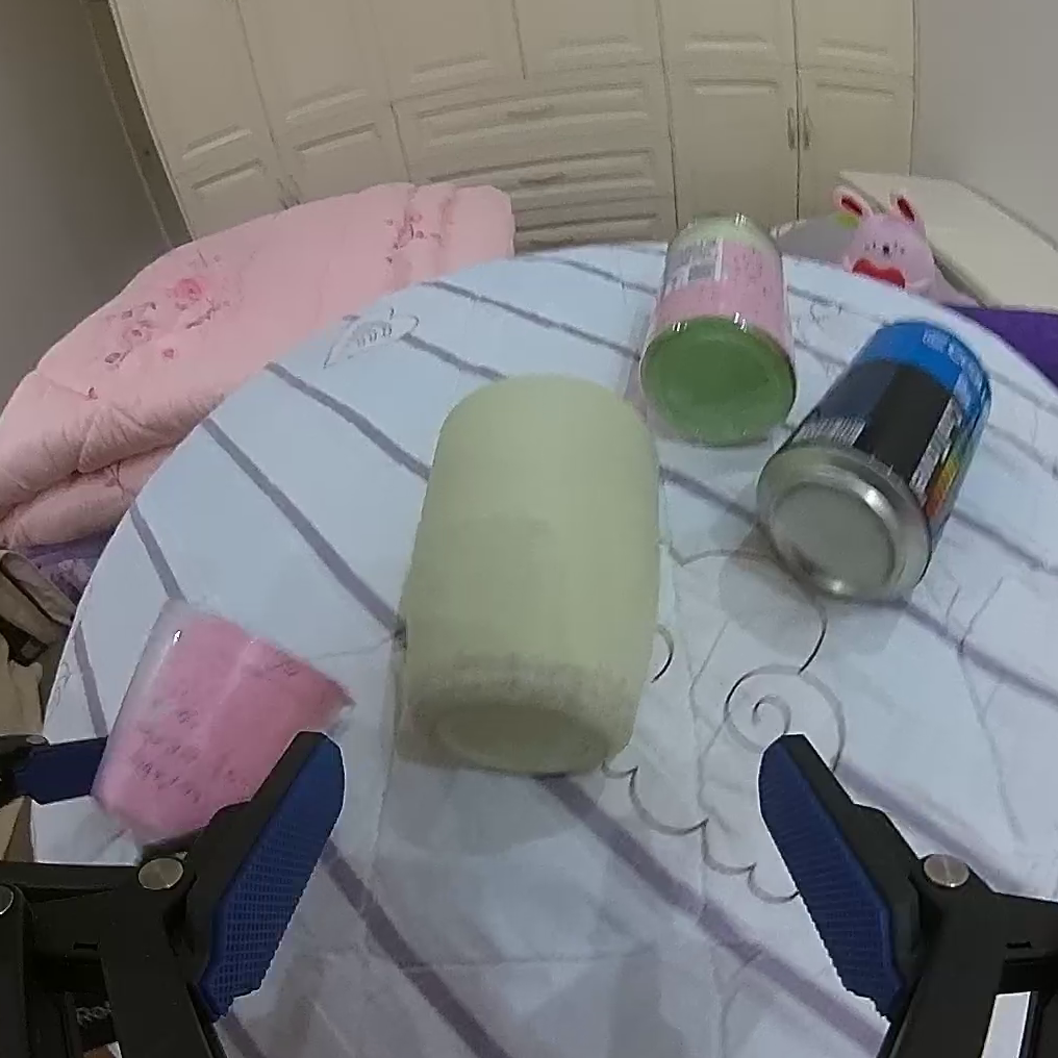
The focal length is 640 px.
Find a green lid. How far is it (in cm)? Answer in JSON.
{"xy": [716, 343], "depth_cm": 23.8}
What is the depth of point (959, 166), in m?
1.254
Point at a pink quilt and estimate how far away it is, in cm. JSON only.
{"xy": [227, 332], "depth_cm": 84.8}
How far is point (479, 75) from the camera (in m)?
1.421
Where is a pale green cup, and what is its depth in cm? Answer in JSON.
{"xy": [529, 582], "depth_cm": 16.0}
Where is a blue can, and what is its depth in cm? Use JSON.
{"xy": [883, 468], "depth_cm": 17.2}
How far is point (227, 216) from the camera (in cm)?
169.4
